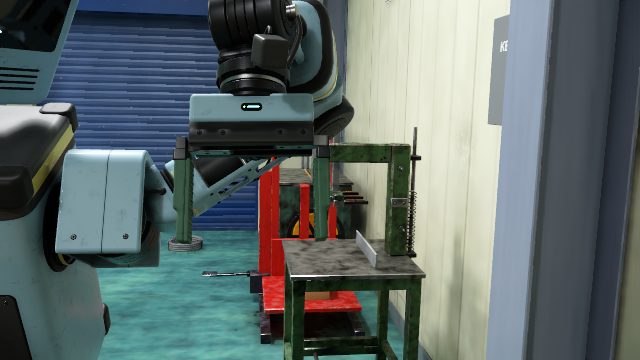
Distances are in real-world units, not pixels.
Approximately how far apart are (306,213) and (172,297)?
3.639 feet

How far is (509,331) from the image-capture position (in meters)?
1.417

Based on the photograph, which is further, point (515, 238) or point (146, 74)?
point (146, 74)

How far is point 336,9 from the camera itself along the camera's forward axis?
207.81 inches

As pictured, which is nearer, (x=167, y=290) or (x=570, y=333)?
(x=570, y=333)

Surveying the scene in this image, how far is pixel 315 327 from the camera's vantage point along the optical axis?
132.39 inches

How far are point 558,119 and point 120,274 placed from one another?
3.715m

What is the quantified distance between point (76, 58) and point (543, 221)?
5.128 metres

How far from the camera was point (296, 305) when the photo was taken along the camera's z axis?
2.088 m

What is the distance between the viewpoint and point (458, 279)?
2.429m

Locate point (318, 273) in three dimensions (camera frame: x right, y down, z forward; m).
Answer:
(-0.006, 0.355, 2.094)

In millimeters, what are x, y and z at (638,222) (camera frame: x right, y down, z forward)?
(754, 101, 1306)

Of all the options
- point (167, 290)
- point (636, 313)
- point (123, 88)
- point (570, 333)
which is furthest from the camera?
point (123, 88)

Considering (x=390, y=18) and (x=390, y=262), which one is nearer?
(x=390, y=262)

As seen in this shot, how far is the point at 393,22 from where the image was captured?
3553mm

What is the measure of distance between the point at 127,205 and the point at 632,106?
117.2cm

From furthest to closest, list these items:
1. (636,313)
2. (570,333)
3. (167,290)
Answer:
(167,290)
(570,333)
(636,313)

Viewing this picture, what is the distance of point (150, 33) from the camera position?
545.2cm

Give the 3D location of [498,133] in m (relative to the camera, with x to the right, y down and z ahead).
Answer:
(0.662, -0.172, 2.044)

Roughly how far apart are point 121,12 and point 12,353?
5060mm

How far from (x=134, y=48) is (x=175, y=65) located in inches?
16.59

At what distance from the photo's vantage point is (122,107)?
5.500 metres

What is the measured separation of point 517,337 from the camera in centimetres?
137.5
